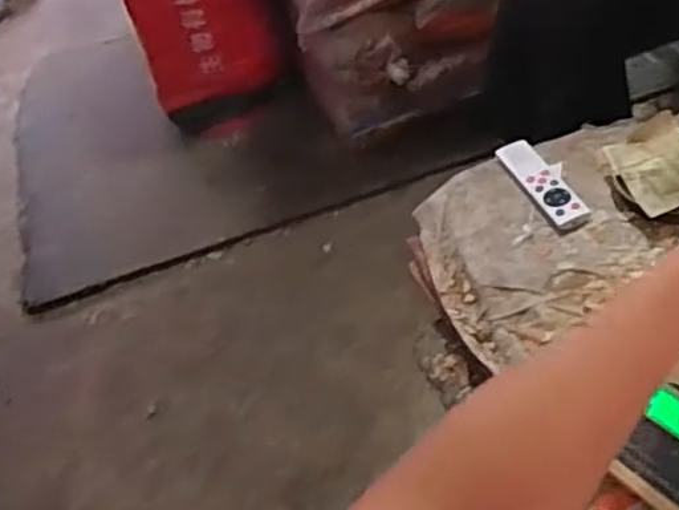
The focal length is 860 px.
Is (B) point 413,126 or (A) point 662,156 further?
(B) point 413,126

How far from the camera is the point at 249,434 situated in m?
1.377

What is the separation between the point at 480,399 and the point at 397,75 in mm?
1270

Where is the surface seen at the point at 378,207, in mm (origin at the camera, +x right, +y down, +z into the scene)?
(77, -90, 1641)

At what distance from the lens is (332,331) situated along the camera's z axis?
4.768ft

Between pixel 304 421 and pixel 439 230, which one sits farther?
pixel 304 421

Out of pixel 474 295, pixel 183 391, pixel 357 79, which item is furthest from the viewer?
pixel 357 79

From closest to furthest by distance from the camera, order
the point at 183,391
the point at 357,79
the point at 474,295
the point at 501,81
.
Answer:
the point at 474,295 < the point at 501,81 < the point at 183,391 < the point at 357,79

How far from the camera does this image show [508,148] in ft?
3.142

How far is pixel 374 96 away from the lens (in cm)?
169.6

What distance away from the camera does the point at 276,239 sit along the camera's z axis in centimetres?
171.4

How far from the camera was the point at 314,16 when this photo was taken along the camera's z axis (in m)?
1.560

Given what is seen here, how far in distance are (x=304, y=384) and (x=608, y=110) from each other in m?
0.632

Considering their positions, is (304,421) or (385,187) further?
(385,187)

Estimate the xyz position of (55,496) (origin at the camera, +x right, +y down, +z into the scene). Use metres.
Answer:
(-0.375, 0.327, 1.347)

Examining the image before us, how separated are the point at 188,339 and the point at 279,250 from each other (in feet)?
0.725

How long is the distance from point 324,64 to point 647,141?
860 millimetres

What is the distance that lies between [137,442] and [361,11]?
0.809 m

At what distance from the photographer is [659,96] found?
168.3 centimetres

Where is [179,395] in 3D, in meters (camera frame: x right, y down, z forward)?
(-0.239, 0.217, 1.485)

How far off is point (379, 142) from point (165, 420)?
614 mm

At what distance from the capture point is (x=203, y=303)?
161.1cm

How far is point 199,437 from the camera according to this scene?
1.386 m
